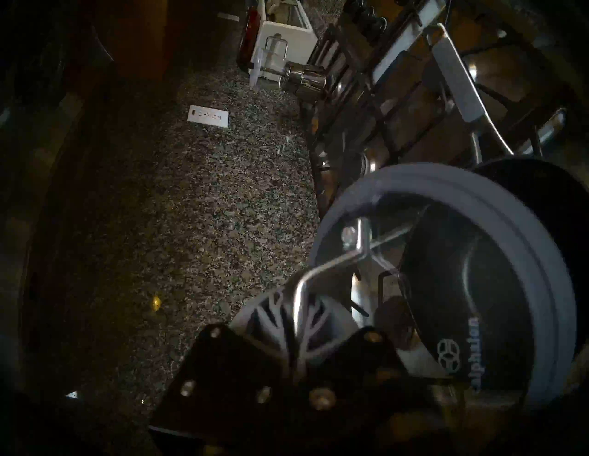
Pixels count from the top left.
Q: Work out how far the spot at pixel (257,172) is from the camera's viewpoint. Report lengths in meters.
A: 0.595 meters
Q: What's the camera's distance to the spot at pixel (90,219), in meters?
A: 0.391 meters
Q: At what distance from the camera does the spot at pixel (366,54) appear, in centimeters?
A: 40.9 centimeters
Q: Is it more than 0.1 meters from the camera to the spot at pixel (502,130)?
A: yes
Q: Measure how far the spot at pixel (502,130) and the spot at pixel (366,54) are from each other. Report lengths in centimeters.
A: 34.8 centimeters
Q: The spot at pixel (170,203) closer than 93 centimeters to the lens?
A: yes
